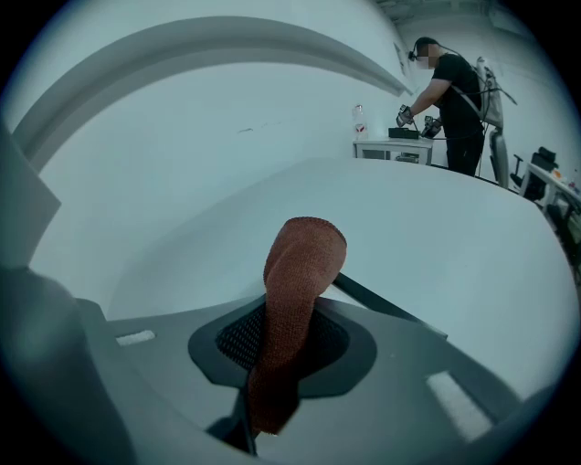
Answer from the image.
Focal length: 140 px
Query: What distance is the point at 232,192 from the camera at? Spell it out.
Result: twenty-two inches
Query: depth from camera for the point at 230,247
Spell it out.
Result: nine inches
Query: Depth-wise, how much farther is the point at 269,152 than the point at 217,207? Spell it out.
Result: seven inches
